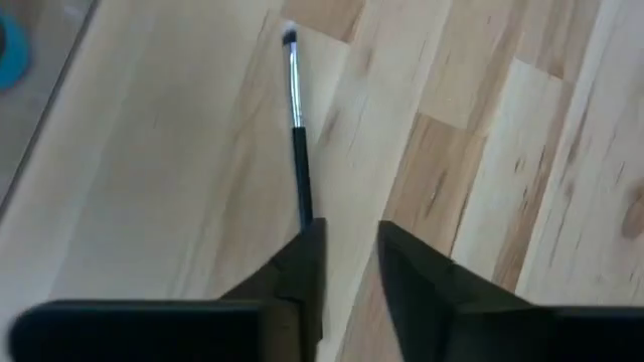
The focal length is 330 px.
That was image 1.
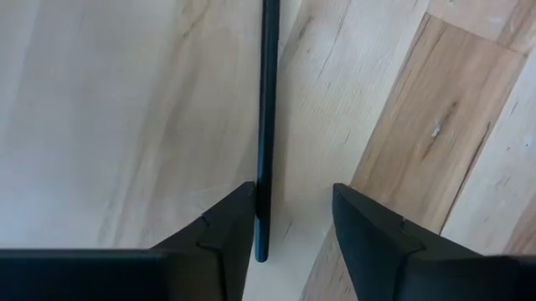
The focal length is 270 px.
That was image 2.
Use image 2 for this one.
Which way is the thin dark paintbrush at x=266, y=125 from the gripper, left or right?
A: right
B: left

B

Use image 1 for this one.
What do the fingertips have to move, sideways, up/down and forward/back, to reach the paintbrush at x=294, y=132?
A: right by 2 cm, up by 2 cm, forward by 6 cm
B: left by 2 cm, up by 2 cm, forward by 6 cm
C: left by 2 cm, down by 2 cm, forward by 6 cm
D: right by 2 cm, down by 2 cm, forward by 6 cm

B

